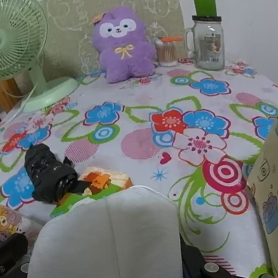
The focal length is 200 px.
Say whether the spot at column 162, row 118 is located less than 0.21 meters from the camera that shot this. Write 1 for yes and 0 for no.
0
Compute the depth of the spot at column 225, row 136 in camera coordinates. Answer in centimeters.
approximately 25.2 centimeters
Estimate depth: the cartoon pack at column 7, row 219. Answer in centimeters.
approximately 13.2 centimeters
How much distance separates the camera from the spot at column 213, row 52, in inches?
approximately 16.7 inches
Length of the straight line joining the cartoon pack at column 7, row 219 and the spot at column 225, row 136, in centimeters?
approximately 26.6 centimeters
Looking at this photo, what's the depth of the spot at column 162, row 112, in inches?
approximately 12.6 inches
